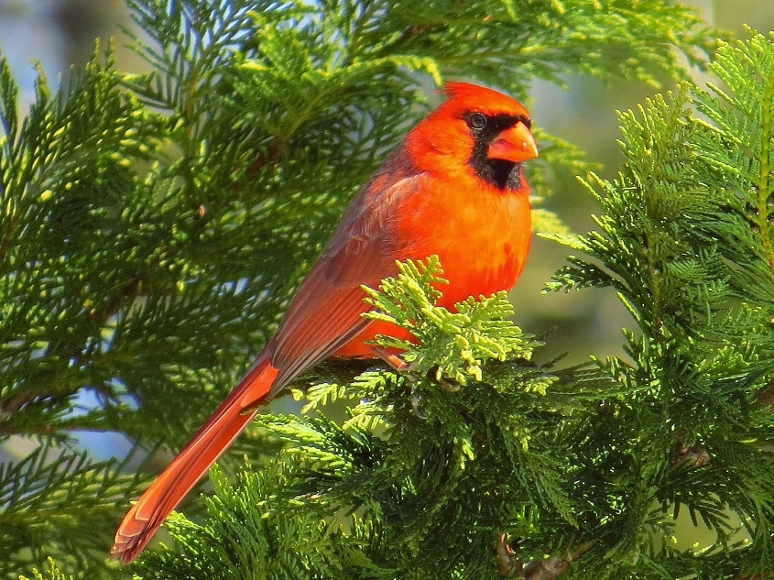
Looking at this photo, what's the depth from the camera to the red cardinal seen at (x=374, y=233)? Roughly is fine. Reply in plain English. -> The distance between the lens and the red cardinal seen at (x=374, y=233) is 20 inches.
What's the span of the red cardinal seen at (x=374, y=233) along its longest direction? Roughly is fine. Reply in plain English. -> The longest side of the red cardinal seen at (x=374, y=233) is approximately 8 inches.
